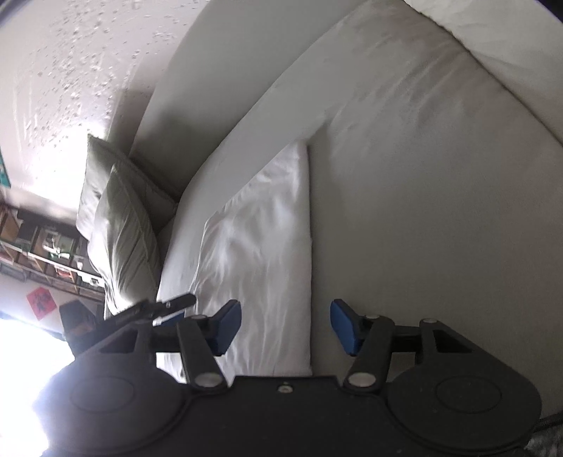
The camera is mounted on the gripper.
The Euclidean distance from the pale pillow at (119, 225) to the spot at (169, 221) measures 0.176 meters.
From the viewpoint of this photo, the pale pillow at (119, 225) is 0.690 meters away.
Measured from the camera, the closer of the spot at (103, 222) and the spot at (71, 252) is the spot at (103, 222).
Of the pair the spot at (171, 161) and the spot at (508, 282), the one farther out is the spot at (171, 161).
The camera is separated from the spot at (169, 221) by 0.819 meters.
